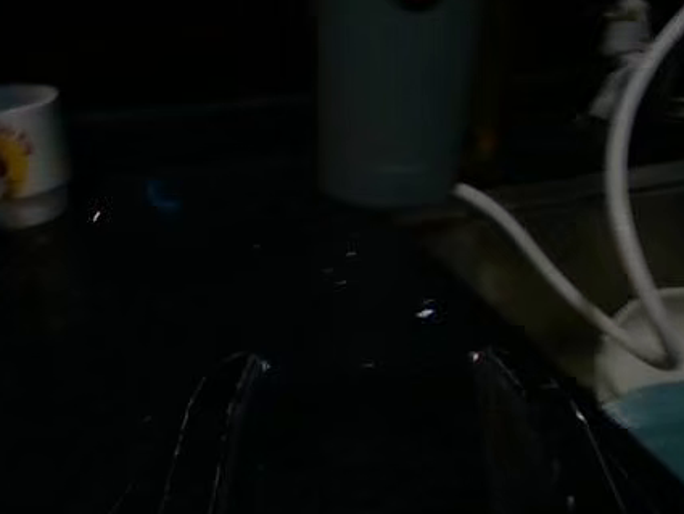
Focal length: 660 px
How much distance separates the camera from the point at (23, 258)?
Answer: Roughly 41.5 cm.
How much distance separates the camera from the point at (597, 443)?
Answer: Roughly 7.7 cm.
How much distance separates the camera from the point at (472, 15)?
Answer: Roughly 45.1 cm.
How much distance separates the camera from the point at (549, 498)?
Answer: Roughly 7.4 cm.
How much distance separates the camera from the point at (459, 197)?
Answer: Roughly 54.6 cm.
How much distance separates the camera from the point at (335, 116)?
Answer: Roughly 48.1 cm.
